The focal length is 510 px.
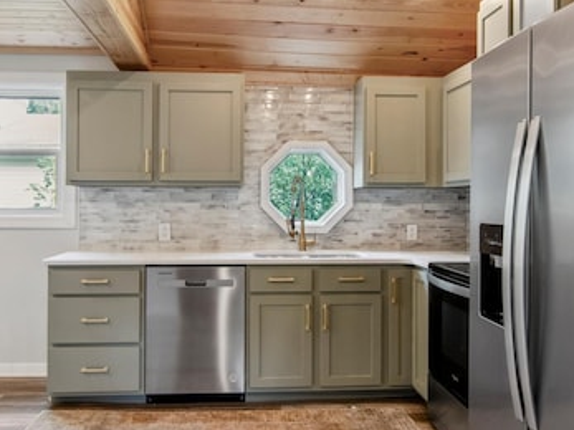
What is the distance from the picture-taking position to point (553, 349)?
4.35ft

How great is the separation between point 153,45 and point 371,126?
1602mm

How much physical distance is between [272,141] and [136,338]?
5.49 feet

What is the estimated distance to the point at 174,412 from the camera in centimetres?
301

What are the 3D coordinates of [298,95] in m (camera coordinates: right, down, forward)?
(0.08, -0.90, 3.77)

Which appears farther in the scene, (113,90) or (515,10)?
(113,90)

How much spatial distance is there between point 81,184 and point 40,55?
3.52 ft

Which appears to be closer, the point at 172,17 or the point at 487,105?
the point at 487,105

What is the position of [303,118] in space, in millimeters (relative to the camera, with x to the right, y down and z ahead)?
(118, -730, 3788)

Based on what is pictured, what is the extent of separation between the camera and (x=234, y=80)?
3.36 metres

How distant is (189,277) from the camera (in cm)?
309

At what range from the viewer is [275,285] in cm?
315

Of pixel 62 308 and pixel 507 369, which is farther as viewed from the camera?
pixel 62 308

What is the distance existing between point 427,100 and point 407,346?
5.42 feet

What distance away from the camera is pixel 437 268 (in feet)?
9.14

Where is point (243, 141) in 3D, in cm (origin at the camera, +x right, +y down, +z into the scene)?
(-30, -52, 351)

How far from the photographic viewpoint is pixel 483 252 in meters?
1.69

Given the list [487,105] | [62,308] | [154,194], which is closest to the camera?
[487,105]

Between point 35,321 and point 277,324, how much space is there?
1.79m

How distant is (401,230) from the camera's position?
3.88 meters

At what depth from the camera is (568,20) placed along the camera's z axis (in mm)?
1274

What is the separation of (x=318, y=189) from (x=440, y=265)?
51.5 inches

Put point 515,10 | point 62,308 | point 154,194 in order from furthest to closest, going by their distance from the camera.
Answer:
point 154,194, point 62,308, point 515,10
